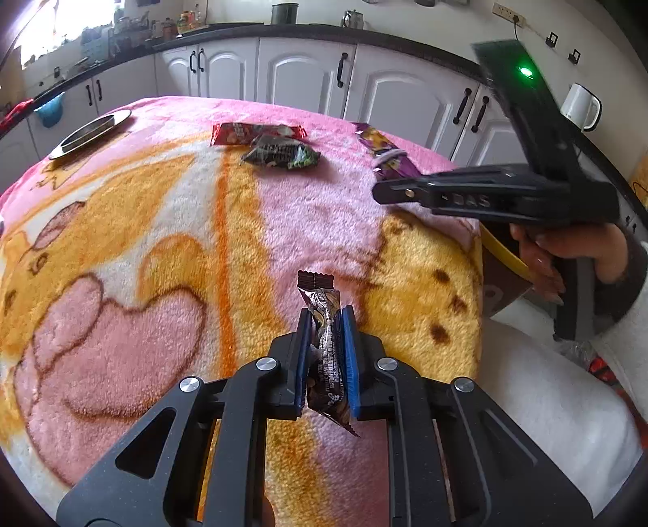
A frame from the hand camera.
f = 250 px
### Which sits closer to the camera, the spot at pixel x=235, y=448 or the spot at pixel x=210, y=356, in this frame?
spot at pixel x=235, y=448

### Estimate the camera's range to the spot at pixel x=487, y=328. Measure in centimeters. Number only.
20.4

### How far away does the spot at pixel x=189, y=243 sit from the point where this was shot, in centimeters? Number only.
15.3

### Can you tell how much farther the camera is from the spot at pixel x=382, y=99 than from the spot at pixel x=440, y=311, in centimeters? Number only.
51.9

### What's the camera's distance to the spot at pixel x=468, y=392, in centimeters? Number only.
5.8

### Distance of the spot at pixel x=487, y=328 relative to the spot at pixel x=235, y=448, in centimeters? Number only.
24.7

